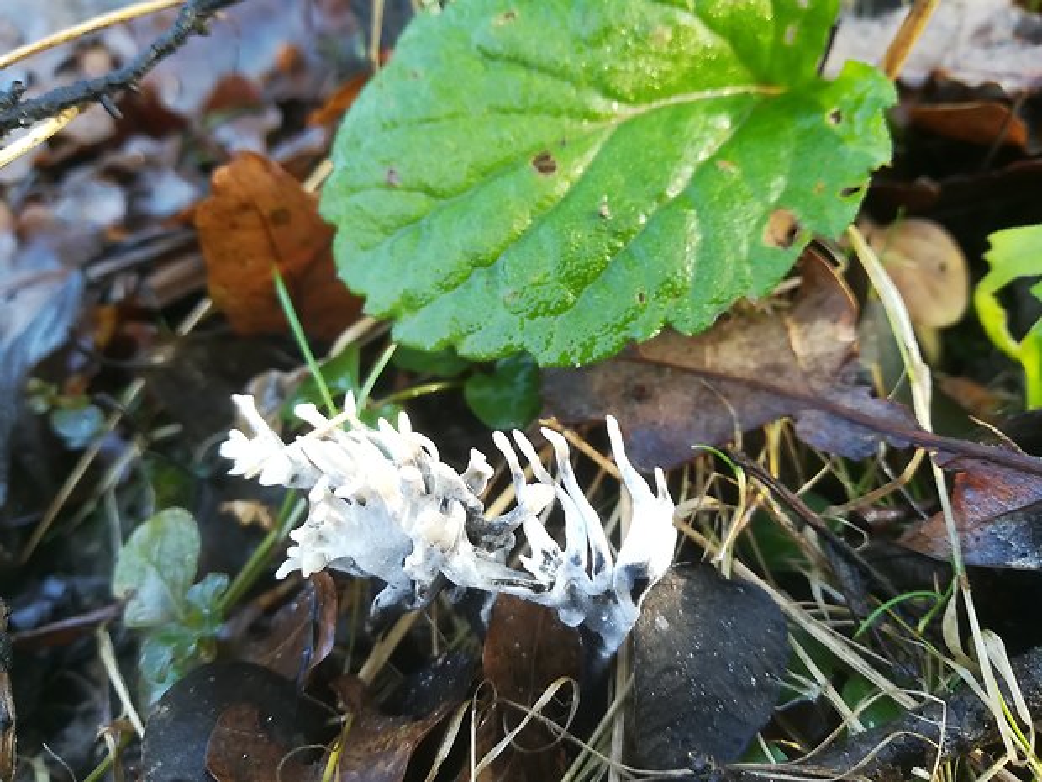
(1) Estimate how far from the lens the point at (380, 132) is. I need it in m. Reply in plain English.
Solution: Approximately 0.213 m.
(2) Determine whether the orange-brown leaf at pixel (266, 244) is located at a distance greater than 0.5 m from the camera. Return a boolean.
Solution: False
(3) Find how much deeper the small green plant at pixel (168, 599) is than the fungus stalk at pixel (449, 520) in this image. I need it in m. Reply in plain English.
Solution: About 0.039 m.
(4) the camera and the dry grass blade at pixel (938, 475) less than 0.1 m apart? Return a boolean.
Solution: False
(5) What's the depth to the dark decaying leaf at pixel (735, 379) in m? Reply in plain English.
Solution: 0.208 m, roughly.
